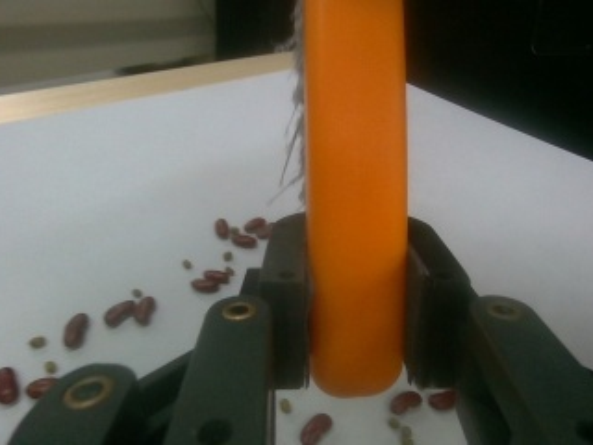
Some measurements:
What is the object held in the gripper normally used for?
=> It is normally used for sweeping up loose bits.
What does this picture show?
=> A dark gripper holds an orange brush over a white surface scattered with dark red beans and smaller greenish-brown ones.
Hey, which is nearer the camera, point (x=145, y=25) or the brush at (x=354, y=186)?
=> brush at (x=354, y=186)
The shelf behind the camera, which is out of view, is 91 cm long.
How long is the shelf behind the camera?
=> The shelf behind the camera is 91 cm long.
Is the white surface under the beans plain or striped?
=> Plain
